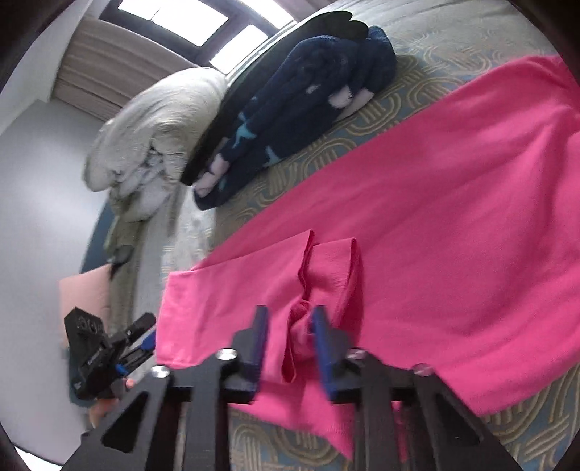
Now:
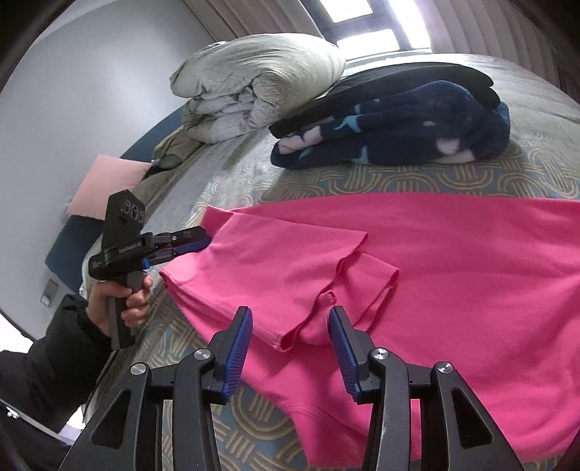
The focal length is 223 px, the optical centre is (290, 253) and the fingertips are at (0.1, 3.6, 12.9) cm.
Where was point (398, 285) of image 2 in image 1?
[363, 260]
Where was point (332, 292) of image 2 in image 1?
[303, 301]
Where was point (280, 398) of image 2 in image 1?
[311, 426]
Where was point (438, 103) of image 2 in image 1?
[309, 64]
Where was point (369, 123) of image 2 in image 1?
[260, 123]
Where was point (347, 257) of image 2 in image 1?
[304, 262]
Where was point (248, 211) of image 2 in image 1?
[202, 265]
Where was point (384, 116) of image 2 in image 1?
[269, 108]
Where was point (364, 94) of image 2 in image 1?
[242, 99]
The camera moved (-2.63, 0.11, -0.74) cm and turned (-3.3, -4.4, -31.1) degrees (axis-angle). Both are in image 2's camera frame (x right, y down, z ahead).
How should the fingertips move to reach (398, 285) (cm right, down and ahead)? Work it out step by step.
Match in image 1: (363, 260)
Lens distortion: too large to triangulate
Estimated depth ~ 13.7 cm
Right of the camera ~ 7.3 cm
Down from the camera ~ 2.2 cm
Offset = (right, down, depth) - fingertips = (7.3, 2.2, 13.7) - (0.1, 3.6, 12.9) = (7.2, -1.4, 0.8) cm
Between the fingers? no
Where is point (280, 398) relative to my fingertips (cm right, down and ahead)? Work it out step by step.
Match in image 1: (311, 426)
Lens distortion: too large to triangulate
Estimated depth ~ 11.6 cm
Right of the camera ~ -0.7 cm
Down from the camera ~ 8.9 cm
Offset = (right, down, depth) - fingertips = (-0.7, 8.9, 11.6) - (0.1, 3.6, 12.9) = (-0.8, 5.3, -1.3) cm
Between the fingers? no
